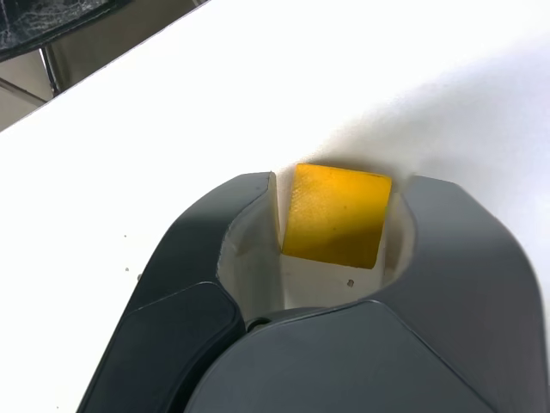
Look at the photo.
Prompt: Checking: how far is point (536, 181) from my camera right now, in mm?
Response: ~165 millimetres

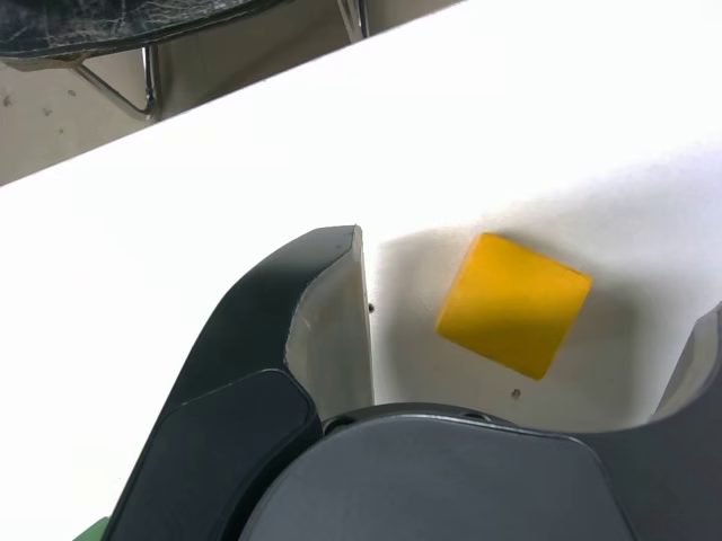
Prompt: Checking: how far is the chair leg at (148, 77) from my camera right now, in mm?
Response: ~984 millimetres

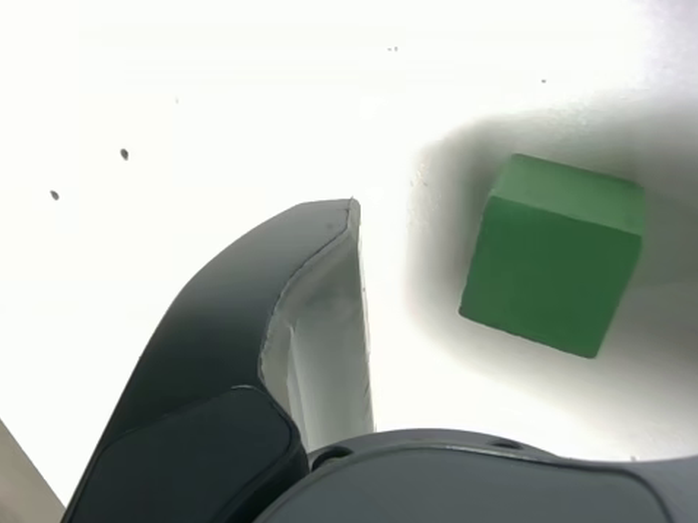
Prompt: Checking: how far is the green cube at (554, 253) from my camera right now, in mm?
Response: ~148 millimetres

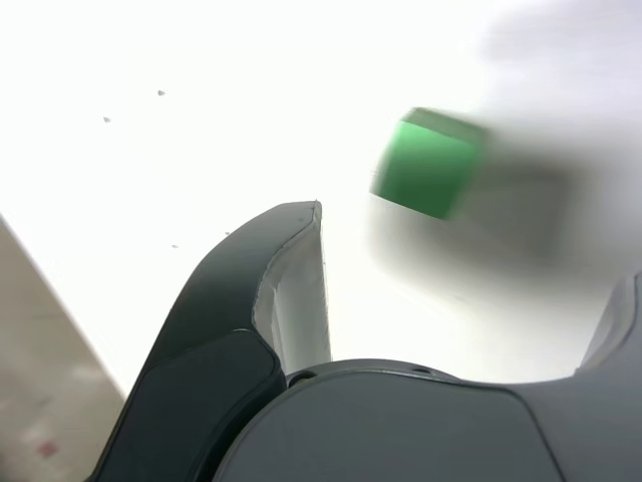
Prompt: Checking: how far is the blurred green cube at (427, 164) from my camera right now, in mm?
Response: ~183 millimetres

